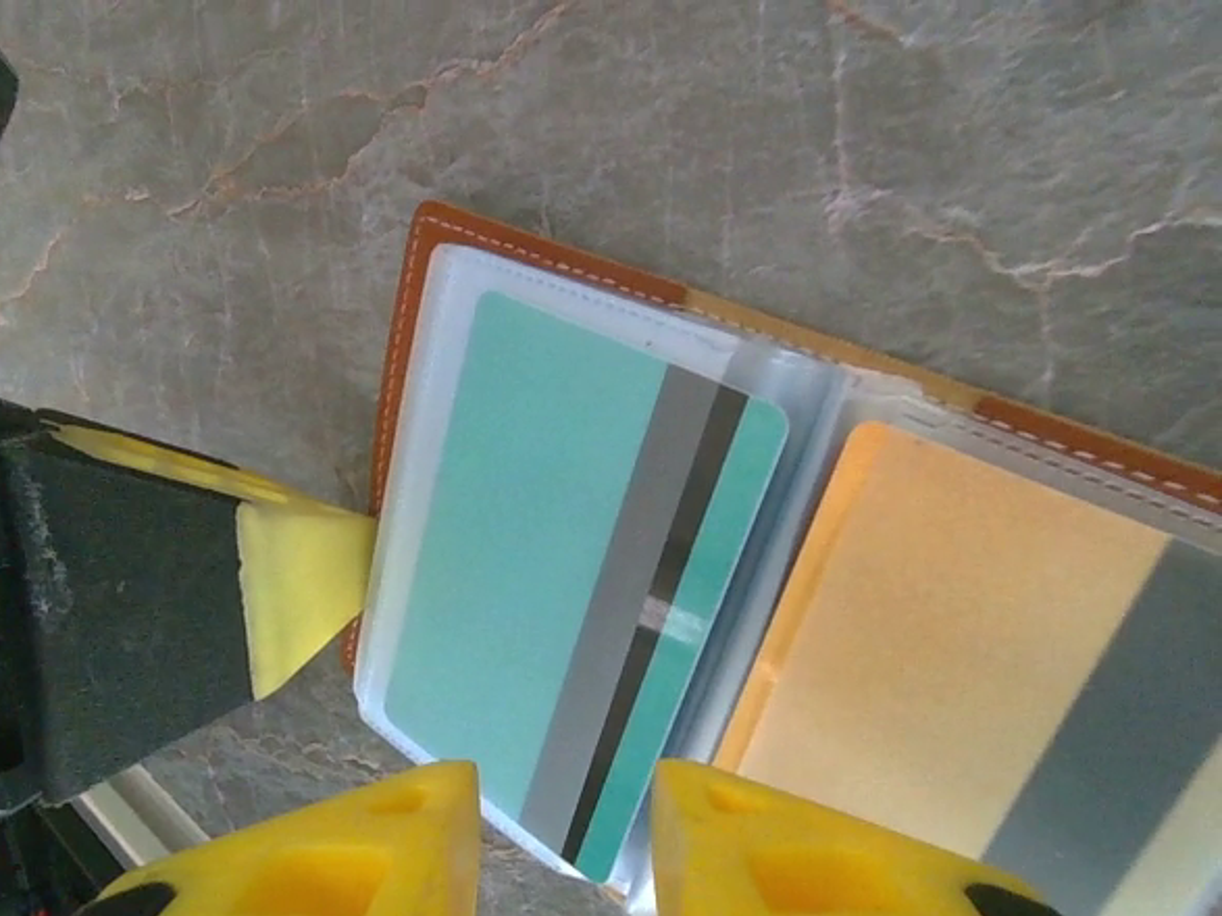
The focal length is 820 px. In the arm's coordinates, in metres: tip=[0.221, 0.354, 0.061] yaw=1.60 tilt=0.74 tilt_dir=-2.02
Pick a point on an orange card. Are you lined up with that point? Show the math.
Orange card: at (931, 625)
Going straight down, the gripper lands at: (706, 710)
Error right in the image ≈ 0.030 m
Error up in the image ≈ 0.018 m
Image right, in the arm's axes = (cos(yaw), sin(yaw)) = (cos(1.60), sin(1.60)) = (-0.029, 1.000)
Image up, in the arm's axes = (-sin(yaw), cos(yaw)) = (-1.000, -0.029)
Move = error right × image right + error up × image up = 0.030 × (-0.029, 1.000) + 0.018 × (-1.000, -0.029) = (-0.019, 0.029) m
Goal = tip + move = (0.221, 0.354) + (-0.019, 0.029) = (0.202, 0.383) m
Length of the move = √((-0.019)² + 0.029²) = 0.035 m
Lined up (within 0.02 m)? 0.035 ≥ 0.02, so no
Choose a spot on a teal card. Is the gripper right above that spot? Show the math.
Teal card: at (536, 542)
Going straight down, the gripper lands at: (706, 710)
Error right in the image ≈ -0.029 m
Error up in the image ≈ 0.022 m
Image right, in the arm's axes = (cos(yaw), sin(yaw)) = (cos(1.60), sin(1.60)) = (-0.029, 1.000)
Image up, in the arm's axes = (-sin(yaw), cos(yaw)) = (-1.000, -0.029)
Move = error right × image right + error up × image up = -0.029 × (-0.029, 1.000) + 0.022 × (-1.000, -0.029) = (-0.021, -0.030) m
Goal = tip + move = (0.221, 0.354) + (-0.021, -0.030) = (0.200, 0.324) m
Length of the move = √((-0.021)² + (-0.030)²) = 0.037 m
Lined up (within 0.02 m)? 0.037 ≥ 0.02, so no
